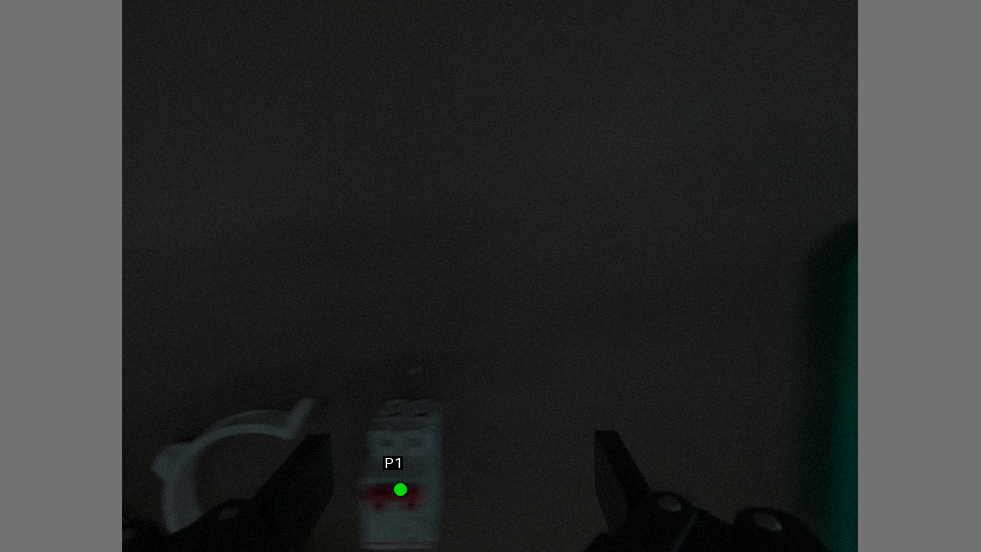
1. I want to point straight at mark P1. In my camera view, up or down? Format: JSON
{"result": "down"}
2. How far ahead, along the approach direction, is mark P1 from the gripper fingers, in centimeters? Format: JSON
{"result_cm": 6.7}
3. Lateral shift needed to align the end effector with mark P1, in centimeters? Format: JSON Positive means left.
{"left_cm": 3.8}
